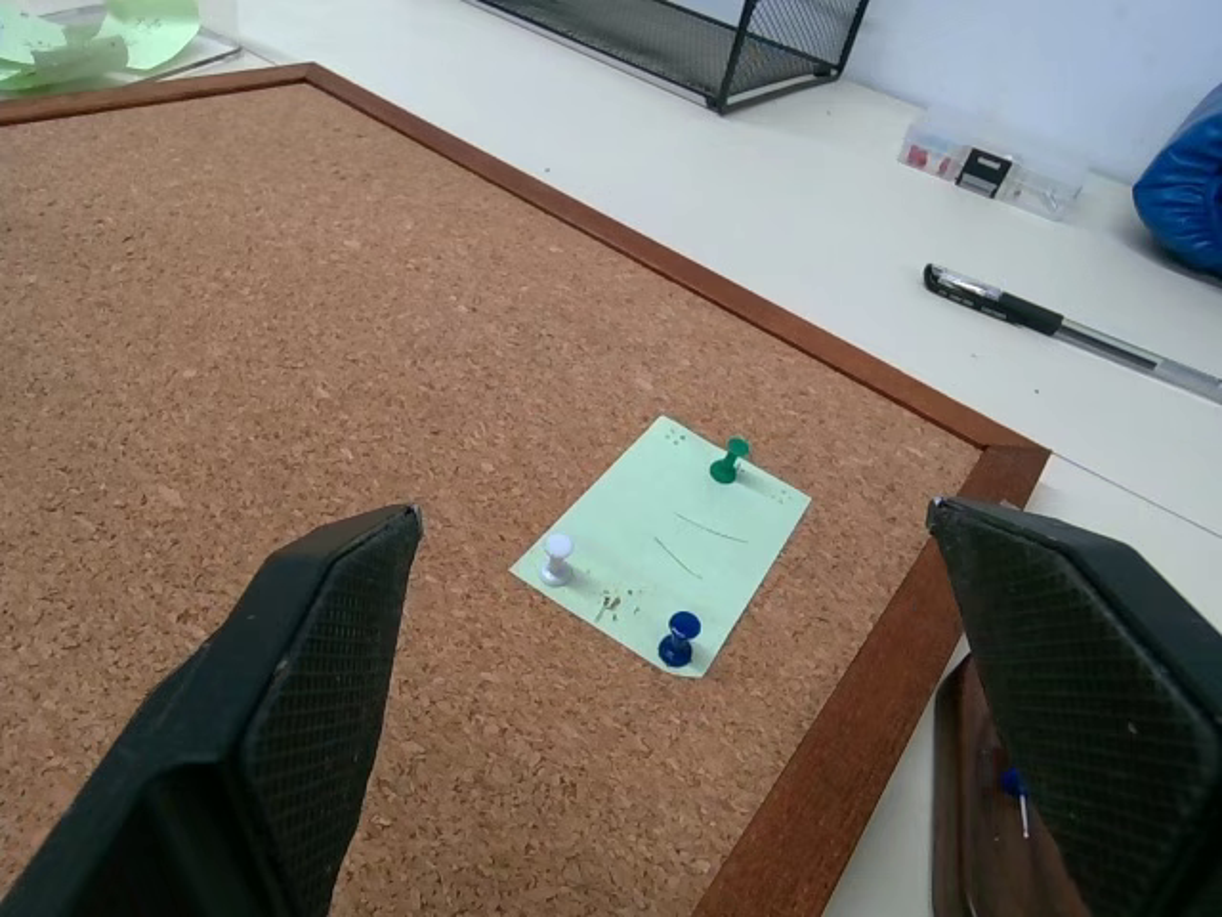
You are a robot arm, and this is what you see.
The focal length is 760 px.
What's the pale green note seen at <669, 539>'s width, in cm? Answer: Just about 5.0 centimetres.
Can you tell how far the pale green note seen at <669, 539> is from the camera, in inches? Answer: 7.6 inches or so.
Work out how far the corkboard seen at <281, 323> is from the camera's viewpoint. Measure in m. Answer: Its depth is about 0.228 metres.
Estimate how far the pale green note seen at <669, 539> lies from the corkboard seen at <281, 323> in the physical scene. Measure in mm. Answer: approx 135 millimetres
